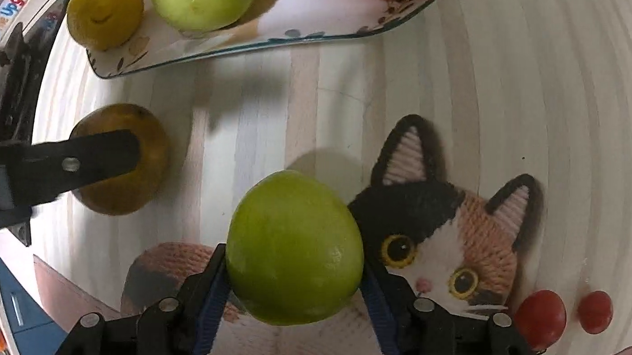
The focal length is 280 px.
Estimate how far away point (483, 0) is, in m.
0.108
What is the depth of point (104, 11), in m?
0.126
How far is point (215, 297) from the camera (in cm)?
8.5
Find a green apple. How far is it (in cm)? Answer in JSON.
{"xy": [295, 252], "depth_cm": 8.3}
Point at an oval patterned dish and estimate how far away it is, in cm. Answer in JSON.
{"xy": [305, 3], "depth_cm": 13.1}
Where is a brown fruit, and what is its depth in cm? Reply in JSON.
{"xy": [121, 195], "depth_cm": 12.6}
